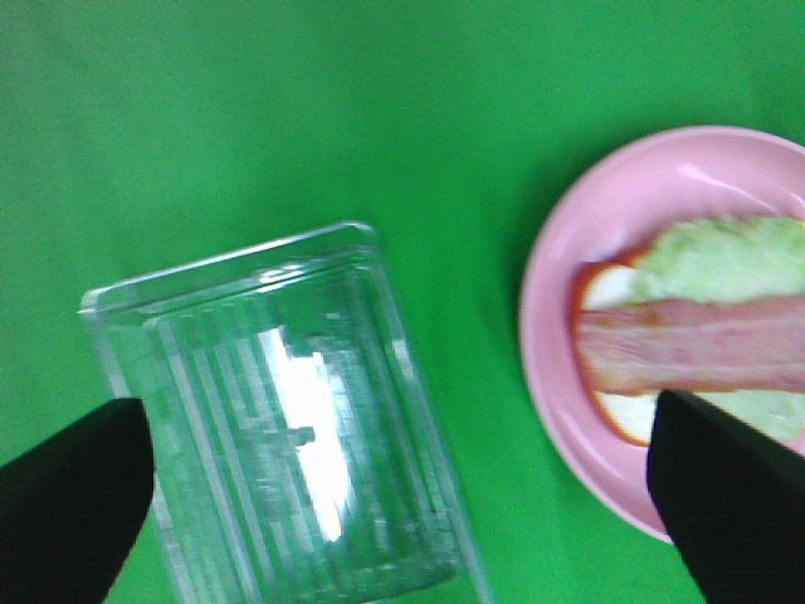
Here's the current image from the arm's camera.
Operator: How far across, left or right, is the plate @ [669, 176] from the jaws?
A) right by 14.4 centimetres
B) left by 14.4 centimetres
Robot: A)
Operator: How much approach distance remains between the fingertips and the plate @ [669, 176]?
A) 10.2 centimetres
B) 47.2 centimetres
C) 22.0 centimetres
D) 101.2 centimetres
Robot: C)
